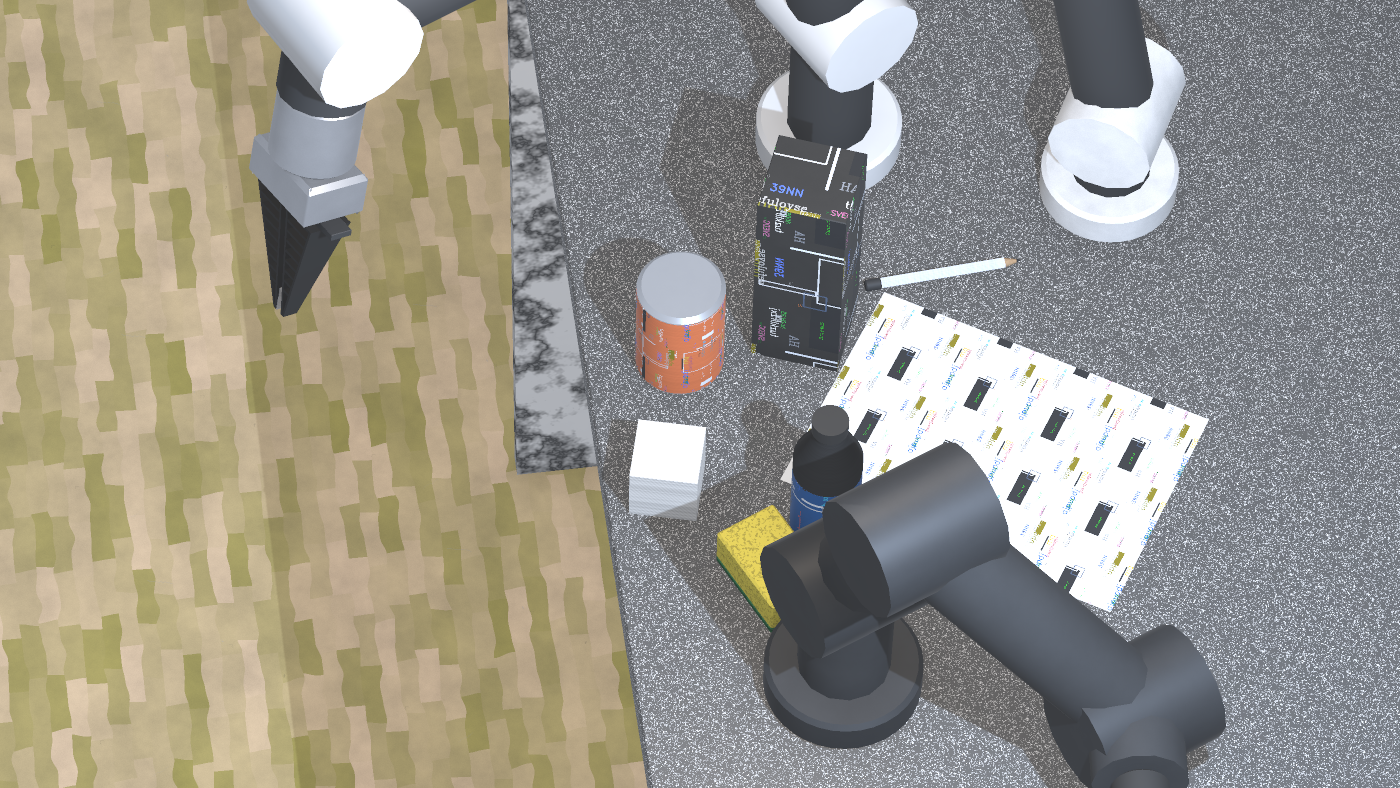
Prompt: is the block @ (667, 470) thinner than 0.09 metres across
Response: yes

Prompt: Measure the box @ (808, 252) to the pencil @ (938, 273), straight line. Give it in m. No need to be exact.
Response: approx. 0.2 metres

Prompt: How far from the camera would you say the pencil @ (938, 273) is? Give it in m. No need to be exact.
Response: approx. 5.1 metres

